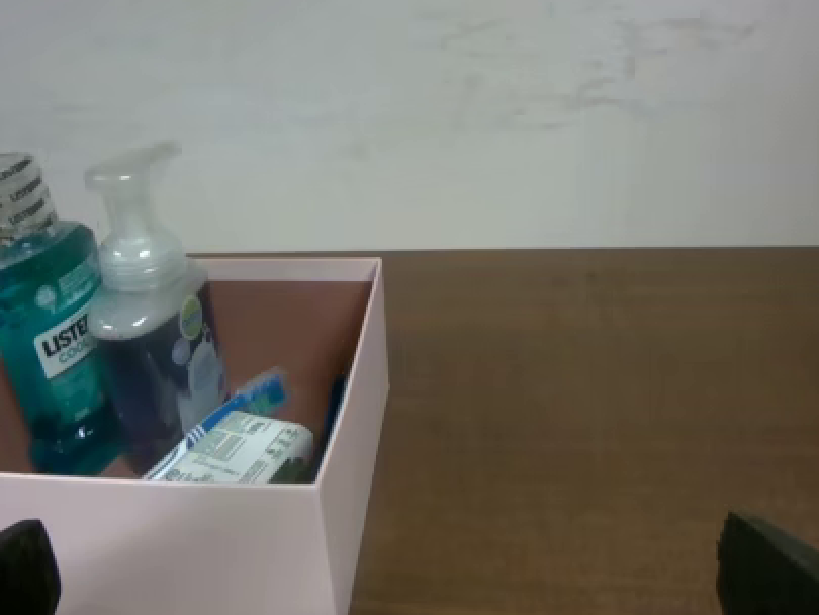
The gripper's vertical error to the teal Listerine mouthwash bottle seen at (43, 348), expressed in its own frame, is 8 cm down.
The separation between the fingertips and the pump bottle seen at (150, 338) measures 26 cm.
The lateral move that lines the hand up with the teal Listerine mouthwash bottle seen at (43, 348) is 16 cm left.
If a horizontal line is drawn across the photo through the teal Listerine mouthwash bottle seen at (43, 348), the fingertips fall below it.
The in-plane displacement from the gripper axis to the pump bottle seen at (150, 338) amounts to 11 cm left and 8 cm down.
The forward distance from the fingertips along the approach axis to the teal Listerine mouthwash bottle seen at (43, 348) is 21 cm.
